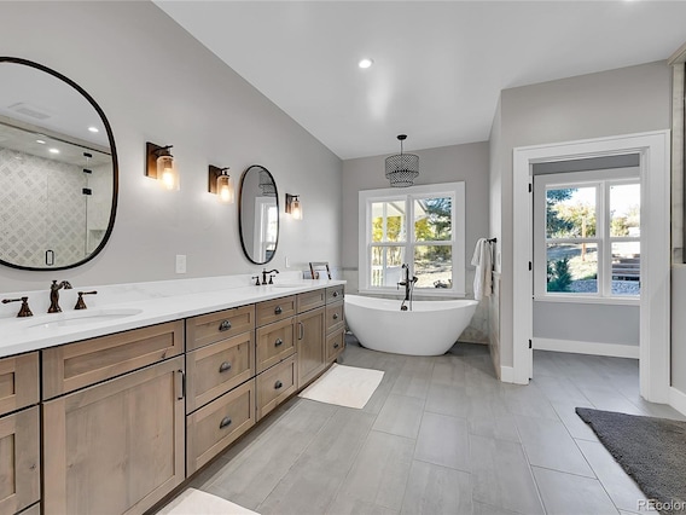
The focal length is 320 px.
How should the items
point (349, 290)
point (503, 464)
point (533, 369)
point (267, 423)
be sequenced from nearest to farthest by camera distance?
1. point (503, 464)
2. point (267, 423)
3. point (533, 369)
4. point (349, 290)

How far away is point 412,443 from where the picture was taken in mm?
2039

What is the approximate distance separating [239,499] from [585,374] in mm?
3450

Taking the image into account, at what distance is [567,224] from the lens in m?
4.22

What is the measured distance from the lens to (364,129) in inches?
157

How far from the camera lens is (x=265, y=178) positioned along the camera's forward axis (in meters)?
3.10

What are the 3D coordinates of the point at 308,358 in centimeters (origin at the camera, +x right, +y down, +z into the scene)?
(-30, 88, 275)

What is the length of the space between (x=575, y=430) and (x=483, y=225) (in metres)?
2.79

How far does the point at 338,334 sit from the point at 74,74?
2904 millimetres

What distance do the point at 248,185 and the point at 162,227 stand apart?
1.00m

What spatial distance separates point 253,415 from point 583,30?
3.46 m

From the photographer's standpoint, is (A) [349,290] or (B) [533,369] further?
(A) [349,290]

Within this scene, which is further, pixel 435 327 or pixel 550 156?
pixel 435 327

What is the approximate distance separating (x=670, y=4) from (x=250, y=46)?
2779mm

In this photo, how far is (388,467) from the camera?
180cm

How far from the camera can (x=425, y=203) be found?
4889 mm

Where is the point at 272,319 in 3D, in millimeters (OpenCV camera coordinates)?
(-500, 436, 2213)

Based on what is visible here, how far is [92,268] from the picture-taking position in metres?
1.60

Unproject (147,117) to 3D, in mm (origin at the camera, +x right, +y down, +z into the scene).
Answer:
(-1214, -867, 1921)

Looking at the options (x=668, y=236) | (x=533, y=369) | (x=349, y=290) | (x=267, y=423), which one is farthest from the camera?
(x=349, y=290)

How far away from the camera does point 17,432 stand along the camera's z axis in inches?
35.5

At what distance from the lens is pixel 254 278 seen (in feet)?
9.49

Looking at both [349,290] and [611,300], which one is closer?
[611,300]
